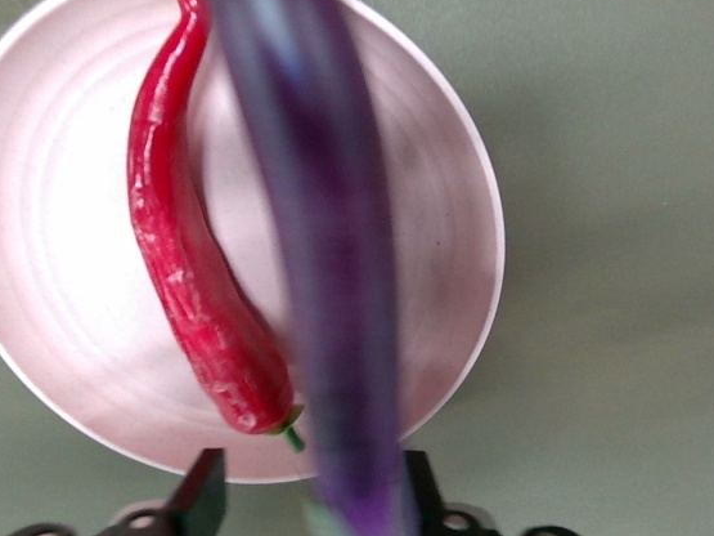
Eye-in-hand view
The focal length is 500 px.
Relative to the camera, the curved red chili pepper at (192, 266) sits at a depth of 17.4 centimeters.
The surface at (471, 147) lies at roughly 16.1 centimeters from the camera.
Of the surface at (627, 402) and the surface at (122, 62), the camera is closer to the surface at (122, 62).
Of the surface at (623, 450) and the pink plastic plate at (8, 266), the one nearer the lens is the pink plastic plate at (8, 266).
In camera coordinates, the surface at (601, 246) has a depth of 20.1 centimeters.
